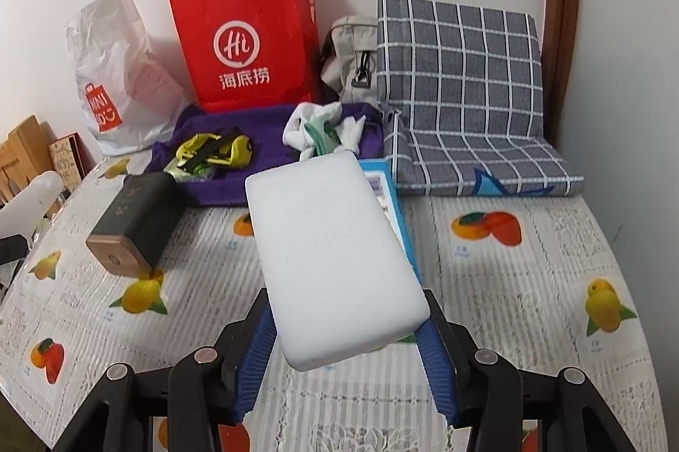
Q: Tell me how wide the white sponge block is. Measure in cm. Format: JSON
A: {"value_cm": 4.8}
Q: distance from camera to the grey checked cushion? Measure in cm. Format: JSON
A: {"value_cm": 40.0}
